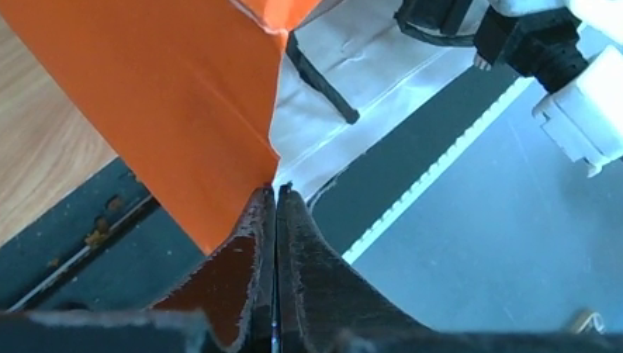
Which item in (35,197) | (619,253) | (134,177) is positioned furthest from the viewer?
(619,253)

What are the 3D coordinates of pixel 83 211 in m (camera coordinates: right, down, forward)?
(-0.130, 0.020, 0.343)

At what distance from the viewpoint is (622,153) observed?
0.419 feet

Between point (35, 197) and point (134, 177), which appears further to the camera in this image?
point (134, 177)

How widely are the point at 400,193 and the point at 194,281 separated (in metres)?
0.370

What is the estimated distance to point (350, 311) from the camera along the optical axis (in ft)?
0.256

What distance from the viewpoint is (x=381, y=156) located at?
1.417 feet

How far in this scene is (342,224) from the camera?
0.424 metres

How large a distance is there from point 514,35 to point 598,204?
0.537 metres

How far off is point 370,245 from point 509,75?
18.1 centimetres

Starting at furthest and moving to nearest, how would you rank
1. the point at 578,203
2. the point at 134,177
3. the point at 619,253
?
the point at 619,253
the point at 578,203
the point at 134,177

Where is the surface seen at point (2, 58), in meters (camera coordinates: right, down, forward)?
(-0.152, -0.058, 0.287)

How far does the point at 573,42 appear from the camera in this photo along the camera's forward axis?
0.124m

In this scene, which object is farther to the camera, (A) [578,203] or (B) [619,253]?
(B) [619,253]

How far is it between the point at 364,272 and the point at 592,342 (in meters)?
0.418

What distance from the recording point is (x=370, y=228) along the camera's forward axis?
17.35 inches

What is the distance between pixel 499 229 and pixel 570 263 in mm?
116

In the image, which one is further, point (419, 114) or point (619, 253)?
point (619, 253)

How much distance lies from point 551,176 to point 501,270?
0.320 feet

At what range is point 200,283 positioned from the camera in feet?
0.287

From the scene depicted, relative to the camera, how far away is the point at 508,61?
135mm

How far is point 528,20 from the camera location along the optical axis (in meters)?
0.122

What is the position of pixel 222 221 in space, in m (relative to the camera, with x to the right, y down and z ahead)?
(-0.023, 0.011, 0.155)
